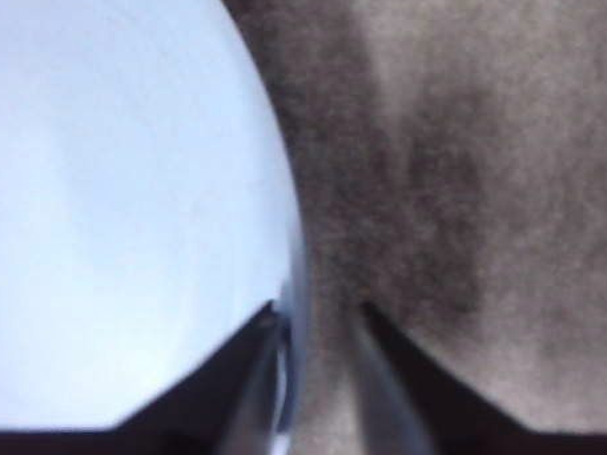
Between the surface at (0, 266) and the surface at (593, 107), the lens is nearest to the surface at (593, 107).
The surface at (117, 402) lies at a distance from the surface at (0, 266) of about 4.8 cm.
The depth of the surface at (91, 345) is 15.8 cm.
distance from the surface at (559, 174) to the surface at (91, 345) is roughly 12.0 cm
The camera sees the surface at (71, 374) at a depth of 16.2 cm.
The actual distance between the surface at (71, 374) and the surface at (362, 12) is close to 11.8 cm.
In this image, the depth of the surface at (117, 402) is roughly 15.8 cm.
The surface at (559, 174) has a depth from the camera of 11.4 cm.
